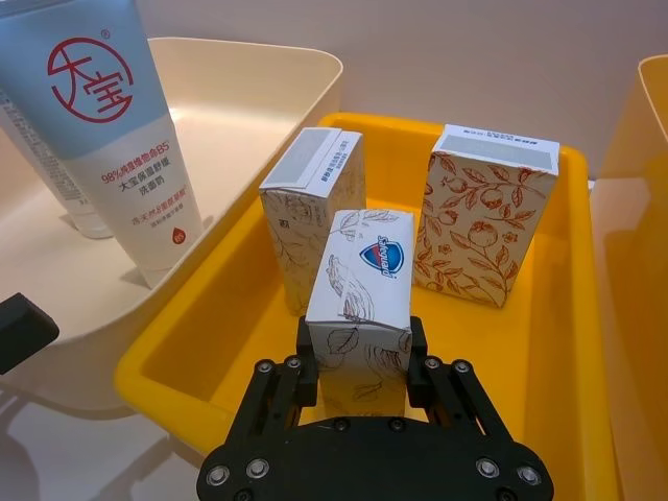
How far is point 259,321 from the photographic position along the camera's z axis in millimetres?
253

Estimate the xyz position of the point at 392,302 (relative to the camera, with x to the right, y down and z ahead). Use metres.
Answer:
(0.020, 0.018, 0.144)

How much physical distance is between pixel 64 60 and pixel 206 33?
281mm

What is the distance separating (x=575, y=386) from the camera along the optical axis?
15.5 centimetres

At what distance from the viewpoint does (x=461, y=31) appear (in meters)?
0.331

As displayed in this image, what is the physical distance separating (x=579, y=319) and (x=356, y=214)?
0.106 m

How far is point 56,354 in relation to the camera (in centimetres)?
16.4

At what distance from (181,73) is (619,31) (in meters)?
0.409

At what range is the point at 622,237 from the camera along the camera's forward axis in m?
0.214

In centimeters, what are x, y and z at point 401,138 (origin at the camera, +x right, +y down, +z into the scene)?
(4.7, -8.1, 29.8)

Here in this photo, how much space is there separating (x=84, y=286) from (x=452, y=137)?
265mm

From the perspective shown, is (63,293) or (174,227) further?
(63,293)

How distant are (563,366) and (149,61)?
0.248m

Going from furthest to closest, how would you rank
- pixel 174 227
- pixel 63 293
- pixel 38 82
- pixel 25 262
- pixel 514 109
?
pixel 514 109 → pixel 25 262 → pixel 63 293 → pixel 174 227 → pixel 38 82

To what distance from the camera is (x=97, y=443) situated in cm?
21.1

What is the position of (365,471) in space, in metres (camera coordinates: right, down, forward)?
(0.008, 0.059, 0.109)

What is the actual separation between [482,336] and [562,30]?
238 mm

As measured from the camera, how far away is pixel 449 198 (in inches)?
8.83

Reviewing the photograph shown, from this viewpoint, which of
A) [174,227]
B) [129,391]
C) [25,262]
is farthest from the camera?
[25,262]

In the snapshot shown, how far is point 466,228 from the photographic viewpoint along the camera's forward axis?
0.761ft

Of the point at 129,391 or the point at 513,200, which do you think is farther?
the point at 513,200

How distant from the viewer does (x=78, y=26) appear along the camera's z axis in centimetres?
18.6

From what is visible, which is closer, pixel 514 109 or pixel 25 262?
pixel 25 262
